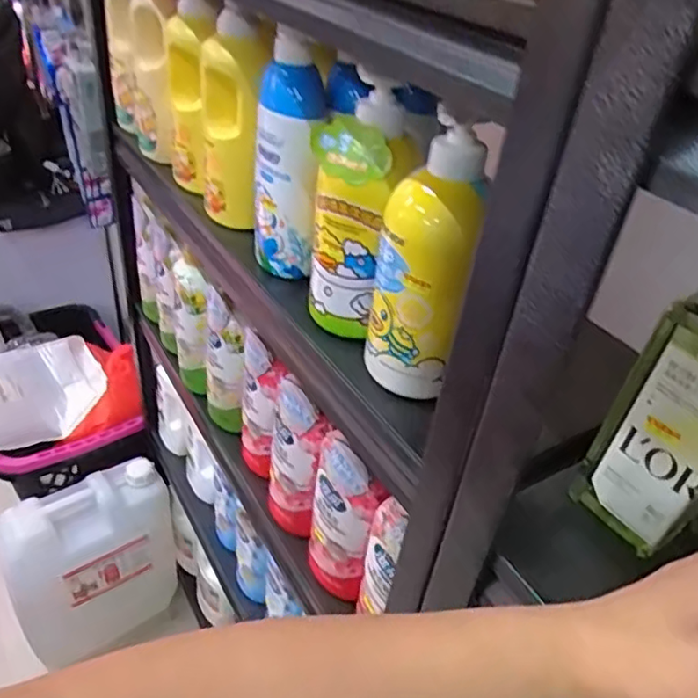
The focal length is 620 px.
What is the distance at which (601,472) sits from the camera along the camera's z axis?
423mm

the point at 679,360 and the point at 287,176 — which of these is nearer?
the point at 679,360

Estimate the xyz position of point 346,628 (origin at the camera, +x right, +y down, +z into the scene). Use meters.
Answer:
(-0.001, 0.146, 0.324)

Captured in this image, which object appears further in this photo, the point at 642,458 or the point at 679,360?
the point at 642,458

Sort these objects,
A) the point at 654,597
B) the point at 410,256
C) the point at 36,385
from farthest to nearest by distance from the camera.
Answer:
the point at 36,385 → the point at 410,256 → the point at 654,597

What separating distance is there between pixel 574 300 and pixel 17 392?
4.826 feet

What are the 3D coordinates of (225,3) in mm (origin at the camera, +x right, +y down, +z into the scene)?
(-129, -362, 650)

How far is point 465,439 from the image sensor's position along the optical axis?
0.40 m

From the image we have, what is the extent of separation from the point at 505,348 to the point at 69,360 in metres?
1.52

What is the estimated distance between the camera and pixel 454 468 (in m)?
0.42

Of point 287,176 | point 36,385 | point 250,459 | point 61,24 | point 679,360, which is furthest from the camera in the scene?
point 36,385

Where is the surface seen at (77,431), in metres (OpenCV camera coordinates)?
(-0.634, 0.192, 1.452)

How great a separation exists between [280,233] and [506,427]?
35.8 centimetres

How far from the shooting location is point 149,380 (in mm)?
1380

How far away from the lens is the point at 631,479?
0.41 metres

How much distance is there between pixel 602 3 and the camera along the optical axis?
0.25m

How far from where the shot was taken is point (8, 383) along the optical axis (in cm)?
142.5

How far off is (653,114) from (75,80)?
113.0 centimetres

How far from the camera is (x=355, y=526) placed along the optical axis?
2.184 ft

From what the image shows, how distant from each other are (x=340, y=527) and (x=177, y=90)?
621mm

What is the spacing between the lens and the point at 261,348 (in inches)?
30.45

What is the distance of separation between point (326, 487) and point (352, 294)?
0.23m

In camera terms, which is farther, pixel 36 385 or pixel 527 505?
pixel 36 385
